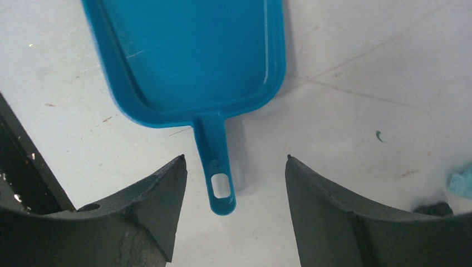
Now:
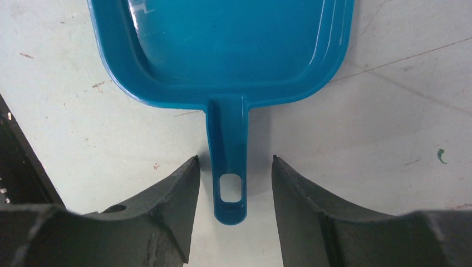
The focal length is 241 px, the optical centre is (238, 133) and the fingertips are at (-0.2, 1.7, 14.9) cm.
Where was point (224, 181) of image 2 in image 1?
[216, 182]
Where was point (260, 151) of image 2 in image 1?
[240, 153]
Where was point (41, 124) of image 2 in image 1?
[63, 157]
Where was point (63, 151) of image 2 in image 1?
[81, 177]
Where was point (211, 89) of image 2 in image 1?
[194, 110]
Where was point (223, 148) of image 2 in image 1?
[210, 154]
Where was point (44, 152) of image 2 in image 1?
[66, 180]
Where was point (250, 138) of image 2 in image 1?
[230, 143]
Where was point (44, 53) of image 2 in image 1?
[64, 101]
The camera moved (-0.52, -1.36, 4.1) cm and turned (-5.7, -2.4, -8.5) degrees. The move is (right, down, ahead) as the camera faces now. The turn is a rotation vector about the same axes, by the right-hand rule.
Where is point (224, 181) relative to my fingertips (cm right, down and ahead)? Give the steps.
Match in image 1: (216, 182)
Lens distortion: small
Without the rotation = (216, 182) rotated by (5.7, 2.4, 8.5) degrees = (221, 154)
Shift in y = 154 - 181 = -27 px
Pixels from centre = 154 - 133 = 21 px
Depth = (focal length * move down - pixels from centre * move ahead) / shift = (241 * (-1.36) - 21 * 4.1) / (-27) = (-327.76 - 86.1) / (-27) = -413.86 / (-27) = 15.3 cm
Right of the camera = (x - centre x) * depth / focal length = (224 - 238) * 15.3 / 241 = -0.9 cm
Down from the camera = (y - centre y) * depth / focal length = (181 - 133) * 15.3 / 241 = 3.0 cm
From the fingertips = (right, down, depth) - fingertips = (-0.9, 3.0, 15.3) - (-0.2, 1.7, 14.9) = (-0.7, 1.3, 0.4) cm
If I closed now, would that point be between the fingertips? maybe
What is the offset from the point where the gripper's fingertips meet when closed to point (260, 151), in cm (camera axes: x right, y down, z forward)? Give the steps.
Match in image 1: (240, 153)
Lens distortion: small
Without the rotation = (240, 153) rotated by (5.7, 2.4, 8.5) degrees = (249, 130)
Shift in y = 130 - 151 = -21 px
Pixels from centre = 130 - 133 = -3 px
Depth = (focal length * move down - pixels from centre * move ahead) / shift = (241 * (-1.36) - (-3) * 4.1) / (-21) = (-327.76 - (-12.3)) / (-21) = -315.46 / (-21) = 15.0 cm
Right of the camera = (x - centre x) * depth / focal length = (260 - 238) * 15.0 / 241 = 1.4 cm
Down from the camera = (y - centre y) * depth / focal length = (151 - 133) * 15.0 / 241 = 1.1 cm
From the fingertips = (right, down, depth) - fingertips = (1.4, 1.1, 15.0) - (-0.2, 1.7, 14.9) = (1.6, -0.6, 0.1) cm
If I closed now, would that point be between the fingertips? yes
